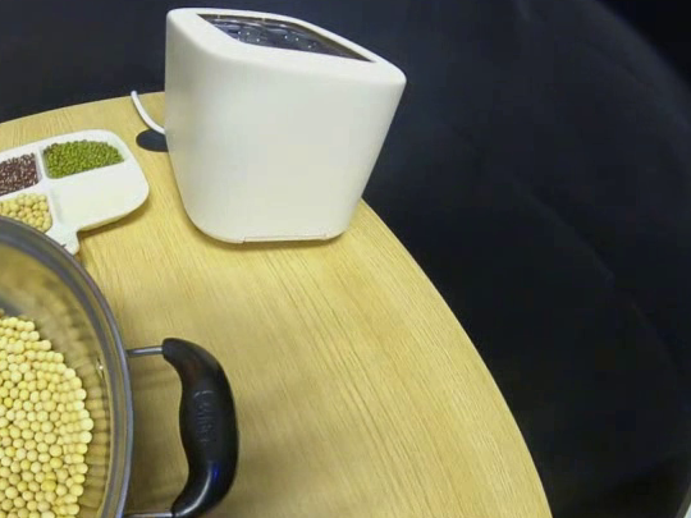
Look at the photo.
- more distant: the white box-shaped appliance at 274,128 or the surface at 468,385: the surface at 468,385
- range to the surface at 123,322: 20.4 centimeters
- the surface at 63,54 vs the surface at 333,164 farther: the surface at 63,54
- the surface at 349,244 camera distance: 31.6 centimeters
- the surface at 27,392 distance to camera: 14.1 centimeters
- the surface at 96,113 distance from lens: 39.3 centimeters
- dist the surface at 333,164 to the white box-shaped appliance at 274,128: 4.5 centimeters
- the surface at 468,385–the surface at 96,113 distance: 47.9 centimeters
